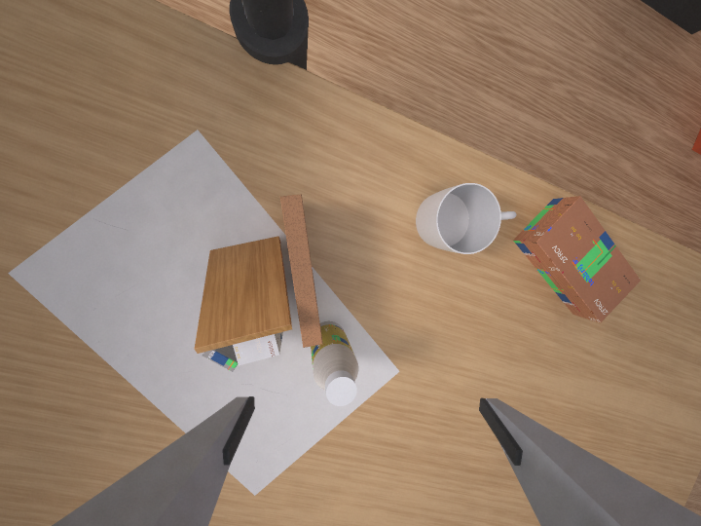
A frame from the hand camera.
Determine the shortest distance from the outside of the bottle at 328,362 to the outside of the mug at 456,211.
16.8 centimetres.
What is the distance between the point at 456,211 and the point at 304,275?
24.7 centimetres.
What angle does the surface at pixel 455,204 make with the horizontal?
0°.
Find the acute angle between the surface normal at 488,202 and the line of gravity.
89°.
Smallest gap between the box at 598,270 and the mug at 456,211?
4.9 centimetres.
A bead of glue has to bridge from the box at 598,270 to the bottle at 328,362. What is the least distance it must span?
29.1 centimetres.
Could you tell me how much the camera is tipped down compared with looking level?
78°.
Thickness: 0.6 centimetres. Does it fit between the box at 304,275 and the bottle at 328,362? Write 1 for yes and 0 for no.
1
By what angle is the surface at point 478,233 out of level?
88°.
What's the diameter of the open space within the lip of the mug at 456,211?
8.2 centimetres.
